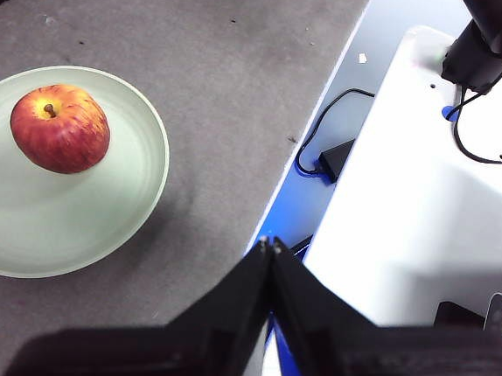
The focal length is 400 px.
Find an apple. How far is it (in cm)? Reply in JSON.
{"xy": [59, 129], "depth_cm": 30.0}
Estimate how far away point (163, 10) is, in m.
0.451
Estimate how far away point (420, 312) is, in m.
0.354
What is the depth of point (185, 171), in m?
0.384
